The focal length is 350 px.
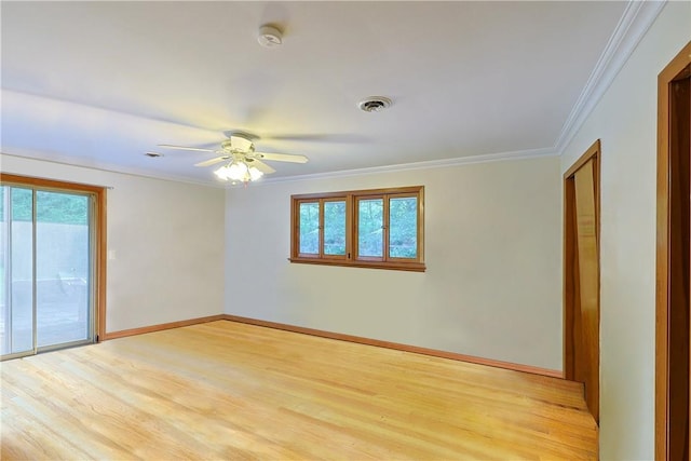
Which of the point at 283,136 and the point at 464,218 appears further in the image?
the point at 464,218

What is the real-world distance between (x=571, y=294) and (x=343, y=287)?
269 centimetres

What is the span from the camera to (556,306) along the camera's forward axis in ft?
11.8

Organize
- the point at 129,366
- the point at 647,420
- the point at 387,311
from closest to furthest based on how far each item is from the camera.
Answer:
the point at 647,420 < the point at 129,366 < the point at 387,311

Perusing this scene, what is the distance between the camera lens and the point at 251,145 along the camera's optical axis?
3139 millimetres

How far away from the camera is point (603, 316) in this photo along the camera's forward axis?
2092 millimetres

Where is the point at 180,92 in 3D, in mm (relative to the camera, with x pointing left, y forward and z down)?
(1075, 2275, -902)

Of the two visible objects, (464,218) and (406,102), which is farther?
(464,218)

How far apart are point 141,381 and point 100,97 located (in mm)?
2531

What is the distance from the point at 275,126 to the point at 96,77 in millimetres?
1267

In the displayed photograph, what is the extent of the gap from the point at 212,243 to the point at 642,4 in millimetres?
5861

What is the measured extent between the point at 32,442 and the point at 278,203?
3.86 m

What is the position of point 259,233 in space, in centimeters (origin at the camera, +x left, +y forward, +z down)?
(141, 573, 5)

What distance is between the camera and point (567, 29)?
1579 millimetres

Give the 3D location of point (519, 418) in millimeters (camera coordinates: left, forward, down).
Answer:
(-1353, 2705, 1458)

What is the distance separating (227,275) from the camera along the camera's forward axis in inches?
241

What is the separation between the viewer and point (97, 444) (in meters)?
2.29

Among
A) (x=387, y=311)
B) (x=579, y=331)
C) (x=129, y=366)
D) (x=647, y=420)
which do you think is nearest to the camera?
(x=647, y=420)

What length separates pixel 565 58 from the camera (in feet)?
6.01

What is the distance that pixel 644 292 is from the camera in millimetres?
1479

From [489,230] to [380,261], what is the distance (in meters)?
1.41

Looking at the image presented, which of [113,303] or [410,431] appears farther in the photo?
[113,303]

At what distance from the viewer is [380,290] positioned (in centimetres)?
459
